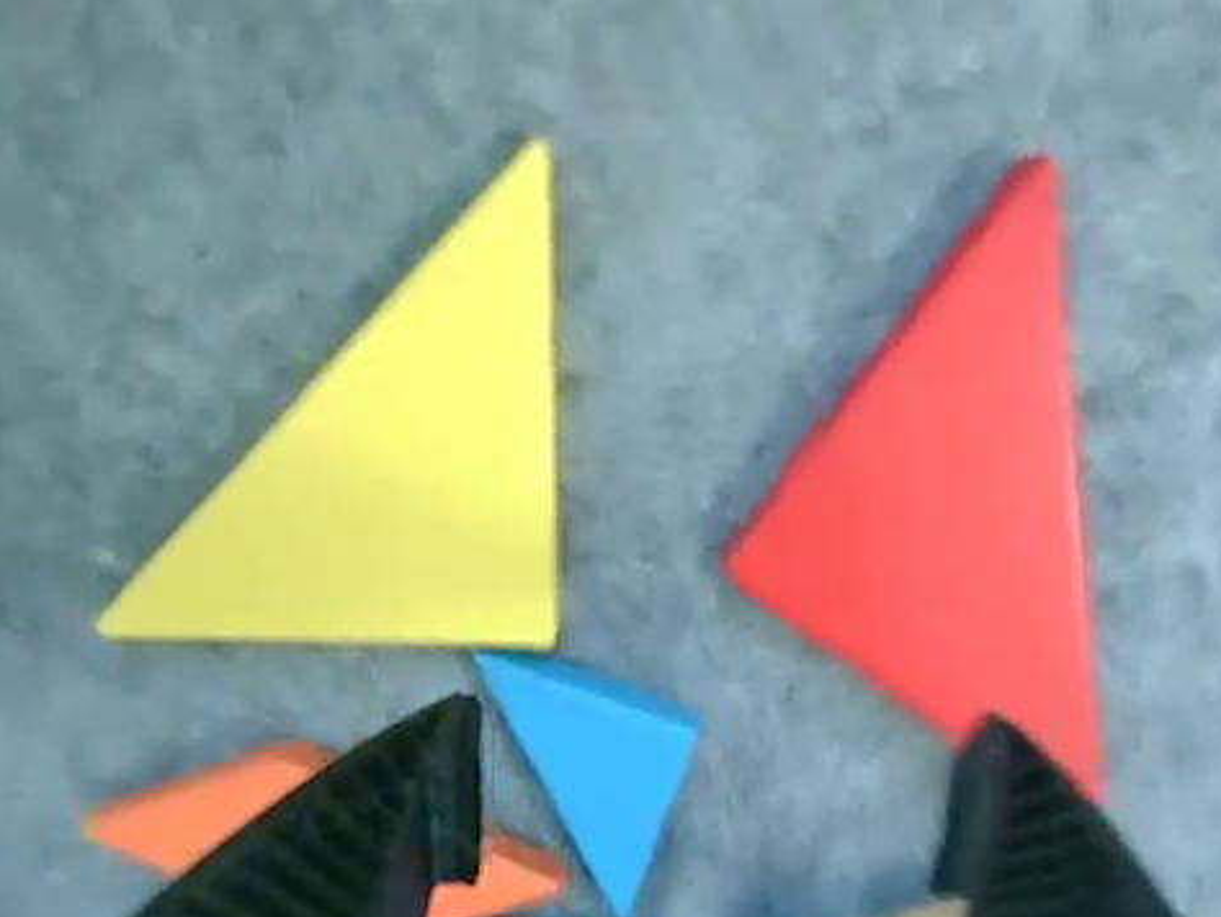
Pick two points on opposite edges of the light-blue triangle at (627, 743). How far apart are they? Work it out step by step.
Physical size ≈ 2.3 cm
Opposite edges: (545, 790), (680, 714)
Size in the image = √((680 − 545)² + (790 − 714)²) = 155 px
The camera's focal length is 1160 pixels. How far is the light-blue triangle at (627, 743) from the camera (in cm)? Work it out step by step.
Depth = focal length × physical size ÷ size in the image = 1160 × 2.3 ÷ 155 = 17.2 cm
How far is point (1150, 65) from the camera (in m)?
0.150
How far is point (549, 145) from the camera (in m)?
0.159
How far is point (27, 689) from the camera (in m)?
0.185
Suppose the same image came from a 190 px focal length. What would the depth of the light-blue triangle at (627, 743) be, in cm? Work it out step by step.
Depth = focal length × physical size ÷ size in the image = 190 × 2.3 ÷ 155 = 2.8 cm
